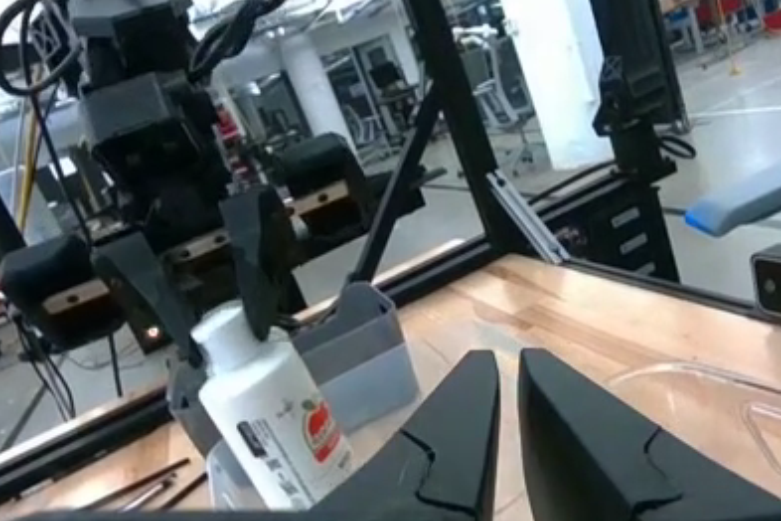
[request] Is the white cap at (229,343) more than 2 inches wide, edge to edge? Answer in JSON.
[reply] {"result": false}
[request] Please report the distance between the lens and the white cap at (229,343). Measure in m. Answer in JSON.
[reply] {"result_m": 0.30}
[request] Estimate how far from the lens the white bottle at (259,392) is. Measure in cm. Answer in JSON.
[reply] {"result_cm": 31}
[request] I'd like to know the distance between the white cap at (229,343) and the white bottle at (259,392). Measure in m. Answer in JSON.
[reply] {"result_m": 0.03}
